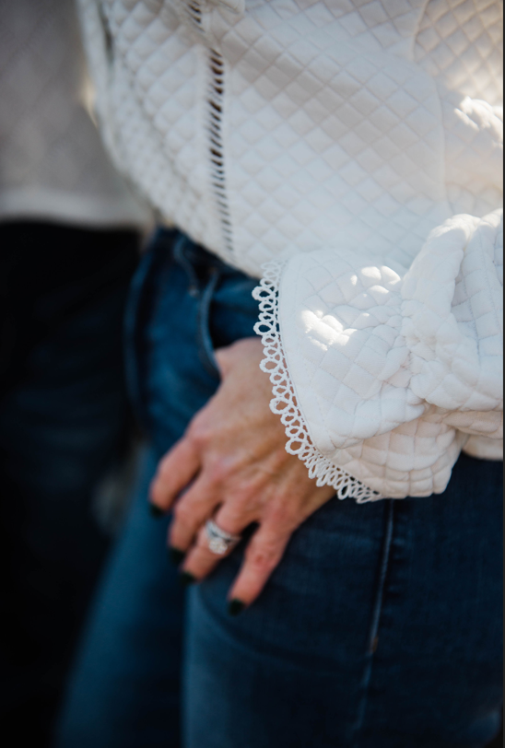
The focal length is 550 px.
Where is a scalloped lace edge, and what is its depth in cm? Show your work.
Position in the image: (289, 400)
Opposite edges: (264, 265), (339, 497)
Apparent size = sqrt((339 - 264)**2 + (497 - 265)**2) = 244 px
Physical size ~ 13.0 cm
Depth = focal length * physical size / apparent size = 550 * 13.0 / 244 = 29.3 cm
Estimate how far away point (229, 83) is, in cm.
31.4
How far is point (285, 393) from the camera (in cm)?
28.1
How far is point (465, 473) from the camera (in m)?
0.335
